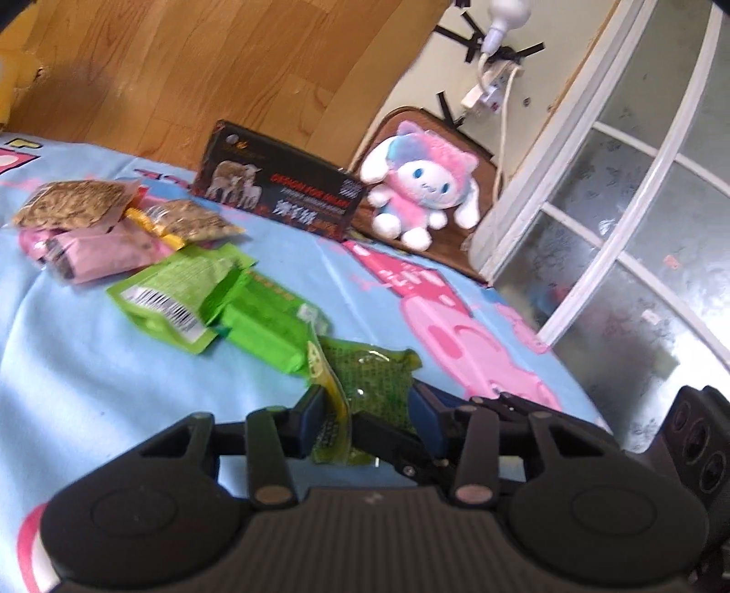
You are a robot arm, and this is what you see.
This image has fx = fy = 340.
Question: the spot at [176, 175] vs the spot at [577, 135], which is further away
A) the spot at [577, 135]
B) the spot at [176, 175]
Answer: A

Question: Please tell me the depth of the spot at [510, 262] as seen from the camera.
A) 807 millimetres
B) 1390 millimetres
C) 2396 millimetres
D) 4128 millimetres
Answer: A

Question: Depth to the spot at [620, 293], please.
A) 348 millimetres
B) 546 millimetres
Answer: B

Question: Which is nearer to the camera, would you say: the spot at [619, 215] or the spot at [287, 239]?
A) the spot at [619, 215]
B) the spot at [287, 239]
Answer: B

